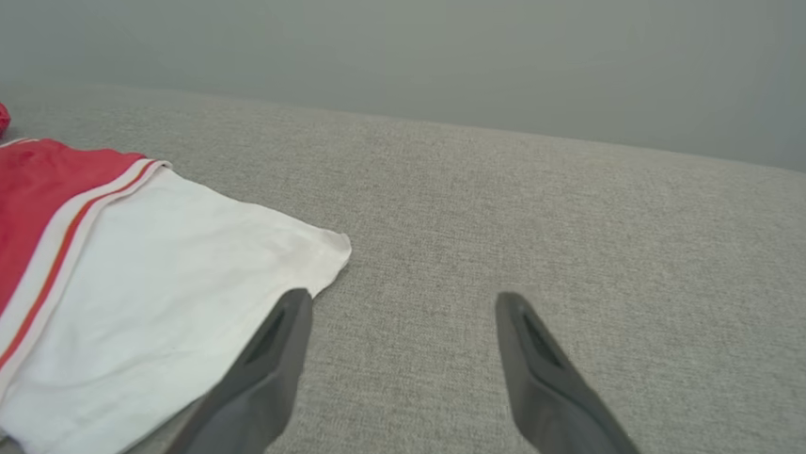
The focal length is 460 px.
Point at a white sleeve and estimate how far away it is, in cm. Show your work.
Pixel: (162, 299)
Opposite edges: (3, 433), (263, 206)
Span in pixels = √((263 − 3)² + (433 − 206)²) = 345 px
True span ≈ 13.4 cm
Depth = focal length × true span / span in pixels = 460 × 13.4 / 345 = 17.9 cm
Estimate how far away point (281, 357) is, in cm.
8.6
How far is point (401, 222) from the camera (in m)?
0.238
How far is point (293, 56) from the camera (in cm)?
56.4
